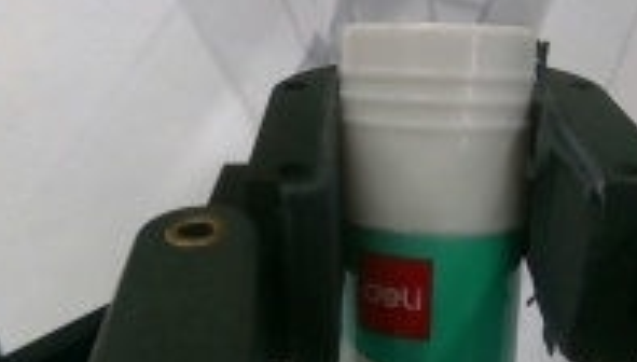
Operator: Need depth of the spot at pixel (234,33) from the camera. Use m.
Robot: 0.202 m.
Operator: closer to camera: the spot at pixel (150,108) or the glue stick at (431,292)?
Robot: That's the glue stick at (431,292).
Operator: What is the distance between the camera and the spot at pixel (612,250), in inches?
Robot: Maybe 3.1 in.
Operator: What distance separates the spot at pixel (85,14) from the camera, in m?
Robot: 0.327 m from the camera.
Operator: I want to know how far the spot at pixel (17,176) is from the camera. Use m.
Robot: It's 0.286 m away.
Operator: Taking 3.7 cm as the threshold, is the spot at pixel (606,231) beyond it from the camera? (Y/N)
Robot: Y
